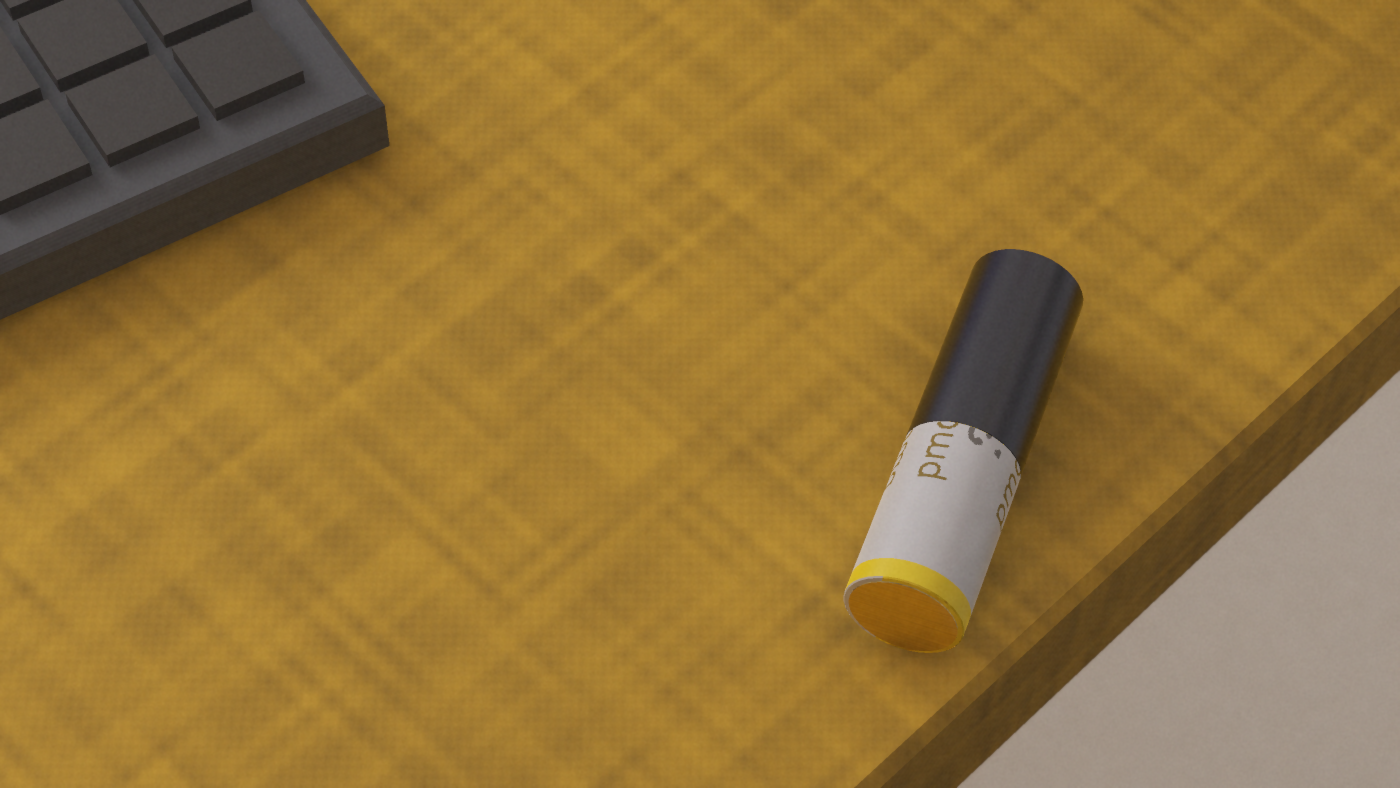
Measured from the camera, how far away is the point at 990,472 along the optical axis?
0.403 meters

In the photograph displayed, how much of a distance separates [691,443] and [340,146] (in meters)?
0.080

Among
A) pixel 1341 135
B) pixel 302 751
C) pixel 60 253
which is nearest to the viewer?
pixel 302 751

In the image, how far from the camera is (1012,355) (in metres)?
0.414

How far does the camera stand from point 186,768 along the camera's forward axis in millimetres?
392

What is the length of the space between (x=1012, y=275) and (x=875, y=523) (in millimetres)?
49

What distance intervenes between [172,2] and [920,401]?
0.473 feet

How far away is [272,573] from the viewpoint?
1.350 ft

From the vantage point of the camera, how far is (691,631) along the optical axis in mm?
406

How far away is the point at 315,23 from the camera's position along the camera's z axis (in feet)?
1.508

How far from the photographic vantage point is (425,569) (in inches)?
16.22

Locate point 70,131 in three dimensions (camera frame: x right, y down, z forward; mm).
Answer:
(-102, -42, 444)

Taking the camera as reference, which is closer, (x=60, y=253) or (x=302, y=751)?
(x=302, y=751)

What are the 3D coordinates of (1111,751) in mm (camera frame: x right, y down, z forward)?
(199, 173, 1330)

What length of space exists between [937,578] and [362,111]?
129mm

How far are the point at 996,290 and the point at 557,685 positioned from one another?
91mm

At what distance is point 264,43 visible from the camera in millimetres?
452

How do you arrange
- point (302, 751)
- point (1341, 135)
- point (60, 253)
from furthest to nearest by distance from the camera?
point (1341, 135)
point (60, 253)
point (302, 751)

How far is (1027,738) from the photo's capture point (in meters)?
1.333

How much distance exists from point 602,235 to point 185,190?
6.8cm

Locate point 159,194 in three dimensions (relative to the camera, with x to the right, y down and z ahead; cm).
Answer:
(-8.6, -3.2, 43.8)

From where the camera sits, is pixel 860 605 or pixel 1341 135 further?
pixel 1341 135

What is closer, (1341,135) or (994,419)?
(994,419)
